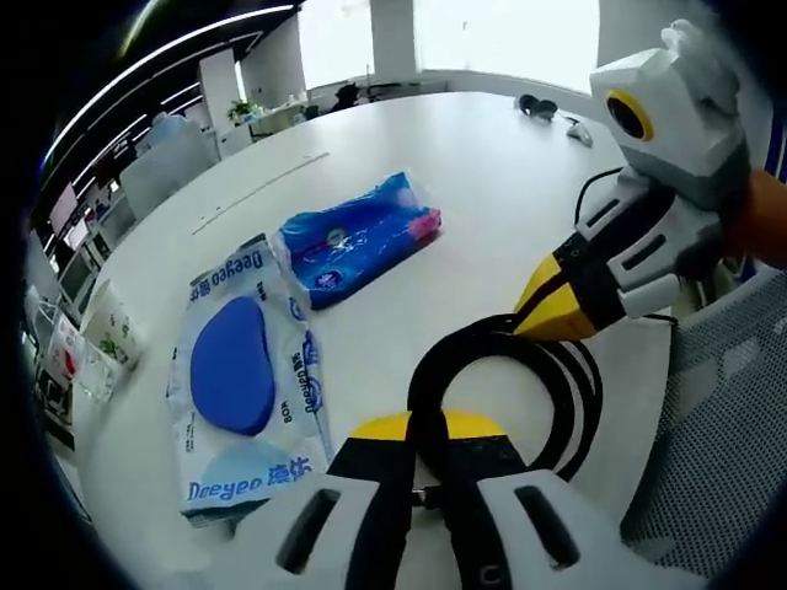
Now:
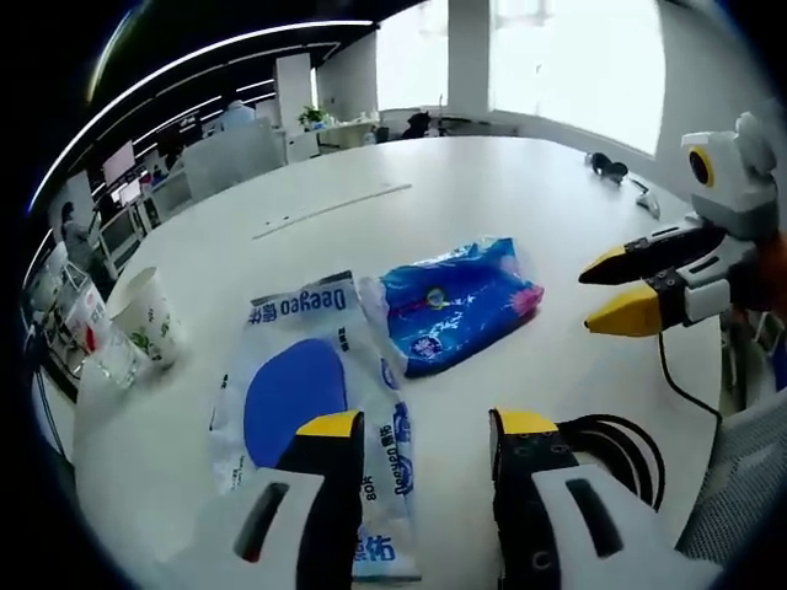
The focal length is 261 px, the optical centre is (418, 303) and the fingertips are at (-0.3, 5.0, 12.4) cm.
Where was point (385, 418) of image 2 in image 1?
[296, 348]
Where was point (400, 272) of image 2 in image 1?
[298, 219]
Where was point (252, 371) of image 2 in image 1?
[194, 338]
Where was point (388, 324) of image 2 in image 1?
[292, 267]
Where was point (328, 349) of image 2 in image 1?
[250, 302]
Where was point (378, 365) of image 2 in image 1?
[287, 304]
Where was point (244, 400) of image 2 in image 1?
[189, 363]
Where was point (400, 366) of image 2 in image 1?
[305, 300]
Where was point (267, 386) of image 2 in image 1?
[206, 347]
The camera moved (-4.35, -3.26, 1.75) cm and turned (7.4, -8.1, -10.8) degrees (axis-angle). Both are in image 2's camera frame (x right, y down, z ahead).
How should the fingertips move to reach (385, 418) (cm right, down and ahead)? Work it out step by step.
Match in image 1: (296, 348)
Lens distortion: too large to triangulate
Depth by eye ≈ 14.3 cm
Right of the camera ≈ -1.9 cm
Down from the camera ≈ 6.8 cm
From the fingertips = (right, down, depth) − fingertips = (-1.9, 6.8, 14.3) − (-0.3, 5.0, 12.4) = (-1.6, 1.8, 1.9) cm
Between the fingers? no
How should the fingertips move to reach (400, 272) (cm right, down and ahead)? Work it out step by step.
Match in image 1: (298, 219)
Lens distortion: too large to triangulate
Depth by eye ≈ 17.8 cm
Right of the camera = (x − centre x) × depth ÷ focal length = (400 − 418) × 17.8 ÷ 261 = -1.2 cm
Down from the camera = (y − centre y) × depth ÷ focal length = (272 − 303) × 17.8 ÷ 261 = -2.1 cm
From the fingertips = (right, down, depth) − fingertips = (-1.2, -2.1, 17.8) − (-0.3, 5.0, 12.4) = (-0.9, -7.1, 5.4) cm
Between the fingers? no
